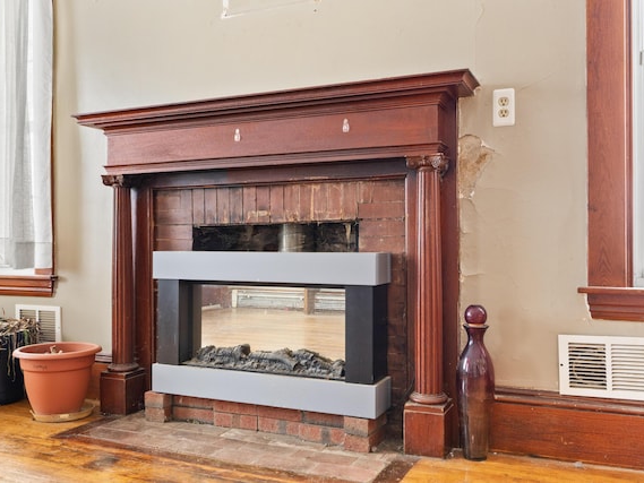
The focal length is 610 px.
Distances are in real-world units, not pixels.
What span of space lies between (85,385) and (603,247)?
8.22 feet

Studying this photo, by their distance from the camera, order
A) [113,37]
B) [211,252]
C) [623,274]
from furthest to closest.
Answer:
[113,37], [211,252], [623,274]

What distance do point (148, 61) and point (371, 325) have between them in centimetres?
189

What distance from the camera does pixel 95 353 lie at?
10.4 ft

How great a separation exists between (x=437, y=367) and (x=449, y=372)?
15 cm

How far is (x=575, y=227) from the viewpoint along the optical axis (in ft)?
7.96

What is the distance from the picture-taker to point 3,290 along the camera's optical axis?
12.3 ft

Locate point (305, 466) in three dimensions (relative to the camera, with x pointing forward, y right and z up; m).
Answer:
(2.36, -0.07, -0.87)

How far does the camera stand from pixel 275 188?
9.59ft

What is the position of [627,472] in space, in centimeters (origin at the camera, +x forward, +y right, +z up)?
(227, 112, -85)

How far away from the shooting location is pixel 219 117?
2.84 meters

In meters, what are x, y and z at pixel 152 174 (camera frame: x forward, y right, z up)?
(3.16, -0.88, 0.35)

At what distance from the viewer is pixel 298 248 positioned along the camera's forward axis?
2960mm

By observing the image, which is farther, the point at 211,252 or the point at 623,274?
the point at 211,252

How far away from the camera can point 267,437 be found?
2.72 meters

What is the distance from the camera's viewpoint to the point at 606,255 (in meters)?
2.38

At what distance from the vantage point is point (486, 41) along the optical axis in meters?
2.57

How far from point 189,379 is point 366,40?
177cm

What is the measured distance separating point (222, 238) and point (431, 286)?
3.92 ft

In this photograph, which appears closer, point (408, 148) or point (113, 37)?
point (408, 148)

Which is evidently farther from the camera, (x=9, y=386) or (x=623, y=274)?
(x=9, y=386)

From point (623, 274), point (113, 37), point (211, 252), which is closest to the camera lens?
point (623, 274)

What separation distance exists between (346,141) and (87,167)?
5.49ft
